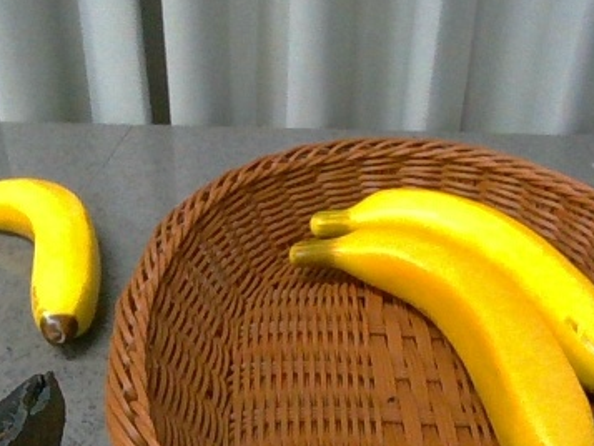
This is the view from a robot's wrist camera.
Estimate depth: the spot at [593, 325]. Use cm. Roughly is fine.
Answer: 31 cm
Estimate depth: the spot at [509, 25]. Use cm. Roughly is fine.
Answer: 64 cm
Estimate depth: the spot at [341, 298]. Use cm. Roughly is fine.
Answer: 37 cm
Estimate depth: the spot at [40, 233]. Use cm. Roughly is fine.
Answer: 39 cm
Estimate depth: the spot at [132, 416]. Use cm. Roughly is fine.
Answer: 22 cm
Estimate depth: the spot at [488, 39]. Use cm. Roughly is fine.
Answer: 65 cm
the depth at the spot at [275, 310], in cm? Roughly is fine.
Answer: 36 cm
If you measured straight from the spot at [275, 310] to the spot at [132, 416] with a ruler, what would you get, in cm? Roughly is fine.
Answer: 15 cm
